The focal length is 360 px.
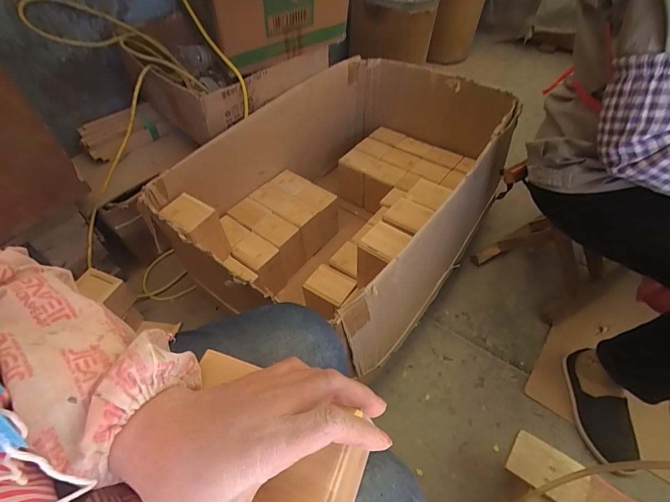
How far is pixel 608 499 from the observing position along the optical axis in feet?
1.789

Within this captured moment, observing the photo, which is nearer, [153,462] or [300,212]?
[153,462]

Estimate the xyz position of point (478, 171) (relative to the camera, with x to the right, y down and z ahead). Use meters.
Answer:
(0.301, -0.166, 0.745)

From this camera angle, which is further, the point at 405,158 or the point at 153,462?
the point at 405,158

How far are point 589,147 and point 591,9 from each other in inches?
7.76

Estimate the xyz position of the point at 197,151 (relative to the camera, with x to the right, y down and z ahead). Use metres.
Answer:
(-0.318, -0.231, 0.824)

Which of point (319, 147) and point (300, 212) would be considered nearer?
point (300, 212)

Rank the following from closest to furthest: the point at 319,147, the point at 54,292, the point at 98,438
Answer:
the point at 98,438 → the point at 54,292 → the point at 319,147

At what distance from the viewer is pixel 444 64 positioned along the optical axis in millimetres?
1789

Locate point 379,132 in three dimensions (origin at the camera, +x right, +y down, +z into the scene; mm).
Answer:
(150, -396, 1194)

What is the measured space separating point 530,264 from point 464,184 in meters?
0.462

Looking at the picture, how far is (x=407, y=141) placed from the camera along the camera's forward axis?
45.99 inches

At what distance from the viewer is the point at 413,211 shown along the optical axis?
0.763 m

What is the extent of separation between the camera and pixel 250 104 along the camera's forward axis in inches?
35.30

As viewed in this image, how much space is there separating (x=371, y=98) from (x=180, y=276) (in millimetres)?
831

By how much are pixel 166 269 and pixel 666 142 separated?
1.115 metres

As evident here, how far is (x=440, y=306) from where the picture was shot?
36.78 inches

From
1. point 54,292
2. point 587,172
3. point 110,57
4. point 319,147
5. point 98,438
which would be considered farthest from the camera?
point 319,147

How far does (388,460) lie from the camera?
1.064 feet

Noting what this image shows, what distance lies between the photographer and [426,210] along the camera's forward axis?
0.769 m

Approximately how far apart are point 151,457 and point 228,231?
75.8 centimetres

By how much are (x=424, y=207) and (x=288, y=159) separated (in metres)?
0.521

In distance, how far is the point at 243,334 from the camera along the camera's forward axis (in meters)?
0.377
